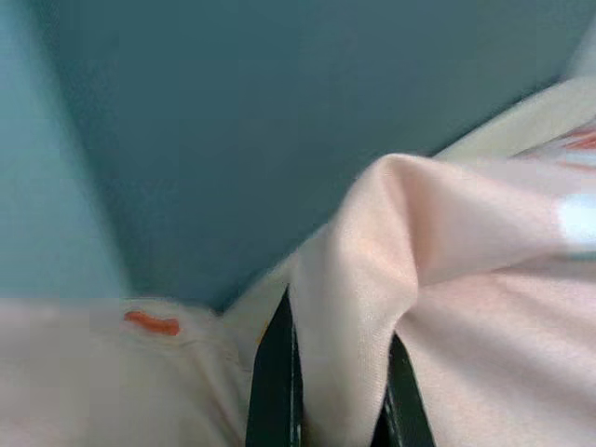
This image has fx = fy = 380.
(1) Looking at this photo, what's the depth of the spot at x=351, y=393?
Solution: ~64 millimeters.
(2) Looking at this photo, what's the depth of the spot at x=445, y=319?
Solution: ~92 millimeters.
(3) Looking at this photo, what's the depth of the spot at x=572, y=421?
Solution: ~84 millimeters.
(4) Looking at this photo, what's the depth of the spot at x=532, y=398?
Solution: ~86 millimeters.
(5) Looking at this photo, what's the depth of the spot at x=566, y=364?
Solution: ~83 millimeters.
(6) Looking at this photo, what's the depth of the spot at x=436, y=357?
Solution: ~92 millimeters.
